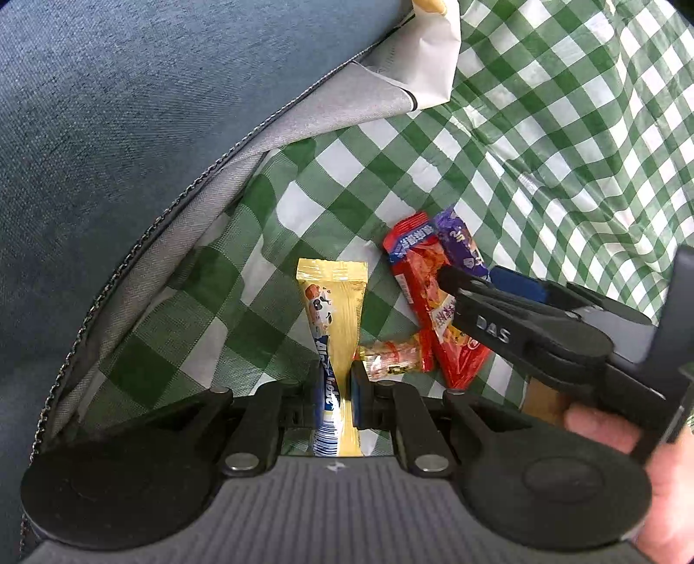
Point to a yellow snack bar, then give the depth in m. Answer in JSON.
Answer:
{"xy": [333, 313], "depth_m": 0.143}

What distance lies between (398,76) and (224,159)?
0.625 ft

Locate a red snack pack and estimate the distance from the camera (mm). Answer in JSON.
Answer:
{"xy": [427, 299], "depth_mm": 231}

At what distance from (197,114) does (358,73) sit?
19.7cm

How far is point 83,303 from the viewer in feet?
0.342

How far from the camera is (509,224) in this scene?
1.068 feet

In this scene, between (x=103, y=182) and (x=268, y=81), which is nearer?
(x=103, y=182)

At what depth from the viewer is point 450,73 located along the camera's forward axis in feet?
0.727

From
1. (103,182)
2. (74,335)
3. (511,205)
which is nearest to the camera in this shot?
(103,182)

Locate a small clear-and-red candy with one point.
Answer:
(395,358)

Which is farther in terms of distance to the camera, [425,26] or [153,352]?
[425,26]

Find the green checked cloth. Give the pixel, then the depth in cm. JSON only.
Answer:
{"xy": [542, 143], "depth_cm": 33.1}

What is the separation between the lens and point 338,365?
0.136 m

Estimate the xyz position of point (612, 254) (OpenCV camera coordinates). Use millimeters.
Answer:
(447, -57, 382)

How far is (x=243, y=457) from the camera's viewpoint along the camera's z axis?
2.37 inches

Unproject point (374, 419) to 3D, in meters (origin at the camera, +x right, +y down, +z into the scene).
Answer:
(0.011, 0.040, 0.094)

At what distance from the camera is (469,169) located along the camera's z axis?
30.7cm

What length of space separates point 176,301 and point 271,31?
0.133 metres

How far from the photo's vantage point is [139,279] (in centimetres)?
14.8

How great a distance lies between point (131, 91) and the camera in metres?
0.065

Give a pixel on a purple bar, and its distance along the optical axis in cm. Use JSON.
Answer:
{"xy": [457, 240], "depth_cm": 23.4}

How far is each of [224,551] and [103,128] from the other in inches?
4.00

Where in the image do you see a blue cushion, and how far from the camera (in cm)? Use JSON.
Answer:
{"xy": [130, 108], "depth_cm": 6.8}
